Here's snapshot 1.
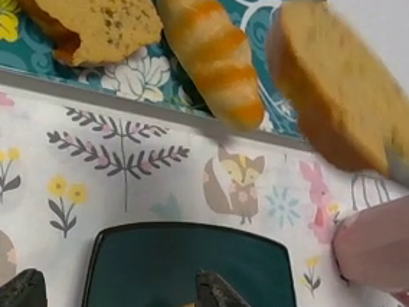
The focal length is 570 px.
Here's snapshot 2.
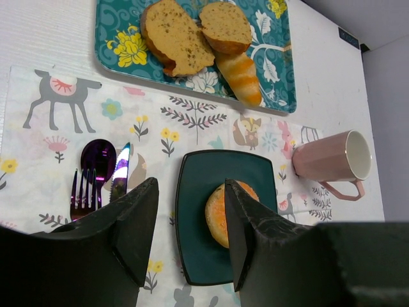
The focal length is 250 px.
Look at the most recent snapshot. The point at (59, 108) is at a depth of 28.3 cm.
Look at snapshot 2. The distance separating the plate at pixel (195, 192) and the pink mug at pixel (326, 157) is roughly 23.2 cm.
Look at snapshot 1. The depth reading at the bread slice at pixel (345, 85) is 18.5 cm.
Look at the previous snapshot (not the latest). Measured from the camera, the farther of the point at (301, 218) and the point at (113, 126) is the point at (301, 218).
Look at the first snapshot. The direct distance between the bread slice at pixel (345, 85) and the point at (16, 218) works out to 22.5 cm.
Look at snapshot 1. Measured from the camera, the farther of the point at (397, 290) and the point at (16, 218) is the point at (397, 290).
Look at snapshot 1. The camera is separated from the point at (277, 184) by 48.9 cm.
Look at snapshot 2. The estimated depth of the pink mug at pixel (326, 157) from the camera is 41.3 cm.
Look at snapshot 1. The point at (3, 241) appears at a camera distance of 32.4 cm.
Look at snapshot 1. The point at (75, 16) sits 37.2 cm from the camera.
